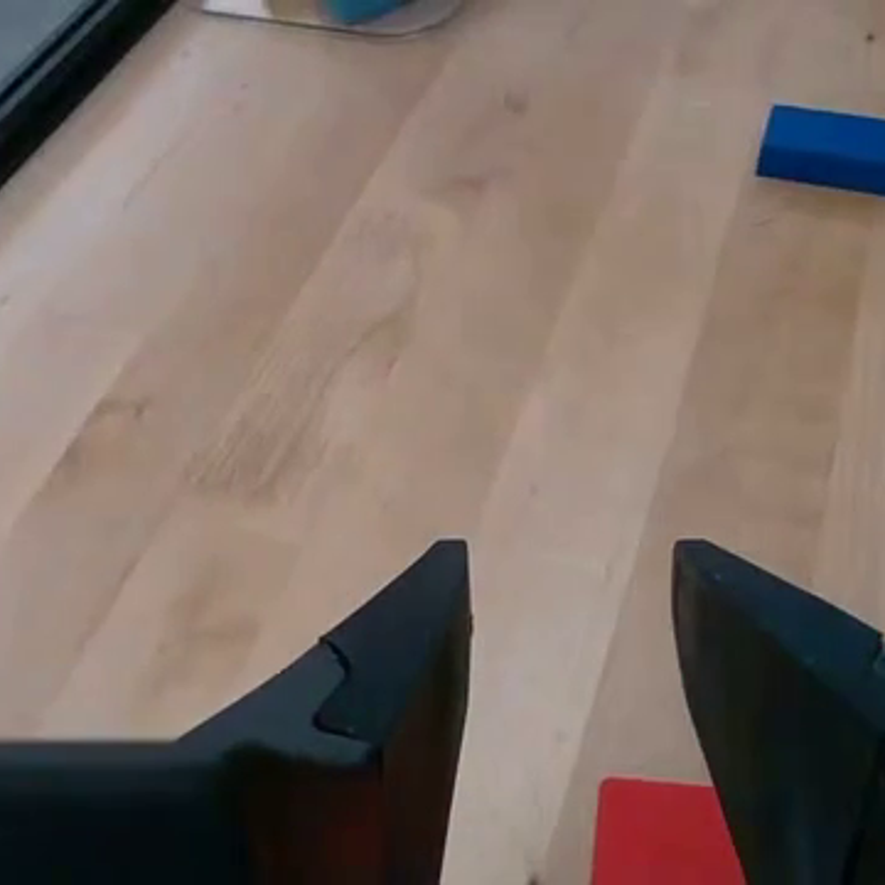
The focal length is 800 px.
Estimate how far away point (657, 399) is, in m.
0.250
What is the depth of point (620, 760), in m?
0.196
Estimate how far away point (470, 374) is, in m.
0.262
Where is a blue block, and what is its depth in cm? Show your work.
Position in the image: (869, 156)
Opposite edges: (862, 190), (873, 119)
Size in pixels = √((873 − 862)² + (190 − 119)²) = 72 px
Physical size ≈ 2.6 cm
Distance = focal length × physical size / size in pixels = 800 × 2.6 / 72 = 28.9 cm
